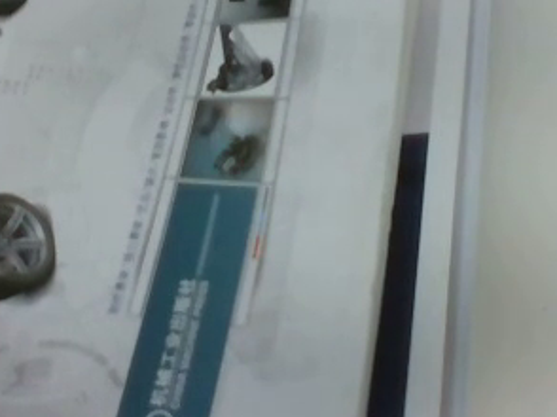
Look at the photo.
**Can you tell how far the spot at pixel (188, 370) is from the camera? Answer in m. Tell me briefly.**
The range from the camera to the spot at pixel (188, 370) is 0.254 meters.

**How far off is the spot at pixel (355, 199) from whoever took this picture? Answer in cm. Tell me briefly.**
The z-distance from the camera to the spot at pixel (355, 199) is 27.4 centimeters.

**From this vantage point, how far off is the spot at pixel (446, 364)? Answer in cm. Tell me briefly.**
Along the camera's viewing axis, the spot at pixel (446, 364) is 27.4 centimeters out.

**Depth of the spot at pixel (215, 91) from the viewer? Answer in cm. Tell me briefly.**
Looking through the camera, the spot at pixel (215, 91) is about 29.9 centimeters away.

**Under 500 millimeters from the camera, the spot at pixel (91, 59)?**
yes

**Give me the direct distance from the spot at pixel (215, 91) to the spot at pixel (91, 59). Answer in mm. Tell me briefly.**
Straight-line distance, the spot at pixel (215, 91) to the spot at pixel (91, 59): 38 millimeters.

